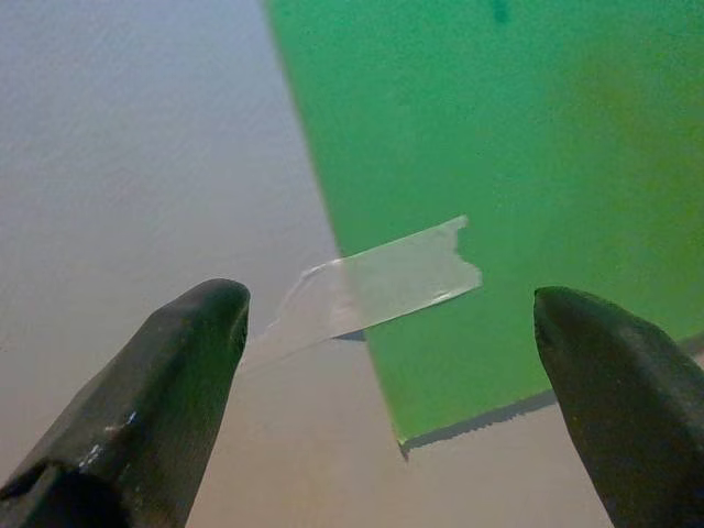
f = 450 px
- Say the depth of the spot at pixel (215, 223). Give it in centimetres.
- About 20.6 cm.
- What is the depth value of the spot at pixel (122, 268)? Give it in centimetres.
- Approximately 20.6 cm.
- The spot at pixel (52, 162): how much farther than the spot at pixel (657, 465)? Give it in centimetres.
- Estimated 12.1 cm.
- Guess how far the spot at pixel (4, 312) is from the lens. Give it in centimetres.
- Around 20.3 cm.
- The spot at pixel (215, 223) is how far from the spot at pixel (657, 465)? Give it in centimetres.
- 18.5 cm
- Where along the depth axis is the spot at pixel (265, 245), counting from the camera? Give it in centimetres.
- Roughly 21.5 cm.
